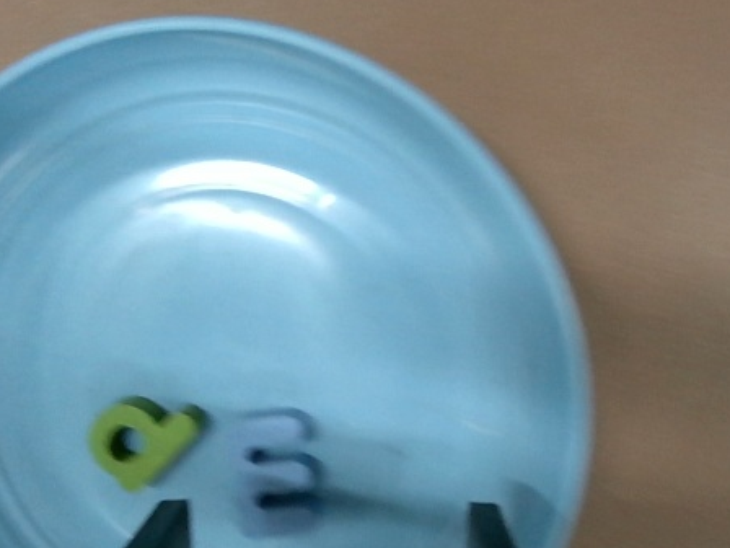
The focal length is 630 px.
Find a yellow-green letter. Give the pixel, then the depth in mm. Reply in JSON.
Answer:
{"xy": [142, 441], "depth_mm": 187}

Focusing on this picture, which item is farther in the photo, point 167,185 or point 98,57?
point 167,185

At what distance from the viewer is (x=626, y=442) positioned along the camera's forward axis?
0.179m

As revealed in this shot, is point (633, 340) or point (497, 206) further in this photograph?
point (633, 340)

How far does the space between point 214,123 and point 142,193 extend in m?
0.030

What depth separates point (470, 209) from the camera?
0.160 m

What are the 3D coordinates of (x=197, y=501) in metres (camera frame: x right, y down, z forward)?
(-0.051, 0.070, 0.190)

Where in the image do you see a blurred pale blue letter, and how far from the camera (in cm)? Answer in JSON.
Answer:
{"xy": [279, 477], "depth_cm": 17.7}

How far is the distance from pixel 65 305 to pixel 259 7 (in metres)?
0.103

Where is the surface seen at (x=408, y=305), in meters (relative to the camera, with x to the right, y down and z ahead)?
(0.012, 0.009, 0.177)

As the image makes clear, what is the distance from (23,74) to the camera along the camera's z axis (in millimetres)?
161

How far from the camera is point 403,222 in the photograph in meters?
0.173

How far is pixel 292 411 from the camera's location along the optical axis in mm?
184

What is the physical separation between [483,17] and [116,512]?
18.2cm

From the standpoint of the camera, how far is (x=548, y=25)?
0.172 metres

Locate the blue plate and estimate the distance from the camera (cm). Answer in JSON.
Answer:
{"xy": [250, 207], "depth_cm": 18.0}

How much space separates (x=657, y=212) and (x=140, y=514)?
177 mm

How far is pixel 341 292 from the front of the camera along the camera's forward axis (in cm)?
17.9

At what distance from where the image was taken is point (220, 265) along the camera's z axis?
183 millimetres
